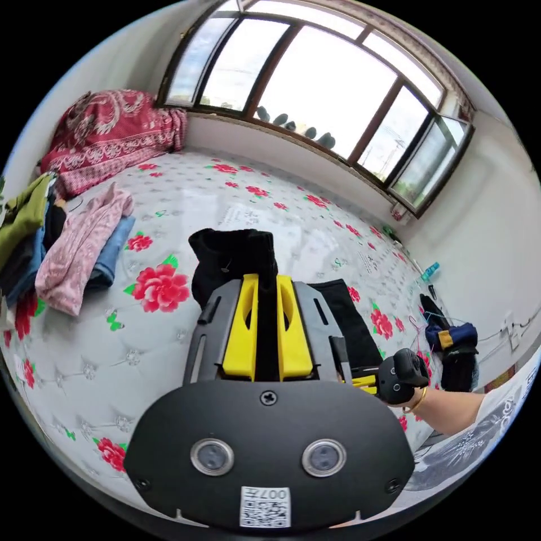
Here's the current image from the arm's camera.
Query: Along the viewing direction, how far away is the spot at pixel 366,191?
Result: 1361 millimeters.
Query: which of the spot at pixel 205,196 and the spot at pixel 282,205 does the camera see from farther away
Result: The spot at pixel 282,205.
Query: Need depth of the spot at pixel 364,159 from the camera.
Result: 1313 millimeters.
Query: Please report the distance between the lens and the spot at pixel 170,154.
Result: 908 millimeters.
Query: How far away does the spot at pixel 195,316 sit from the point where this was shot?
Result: 312 millimeters.
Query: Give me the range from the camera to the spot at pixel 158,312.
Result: 283 millimeters.
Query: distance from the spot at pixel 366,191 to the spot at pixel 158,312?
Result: 1906 millimeters.
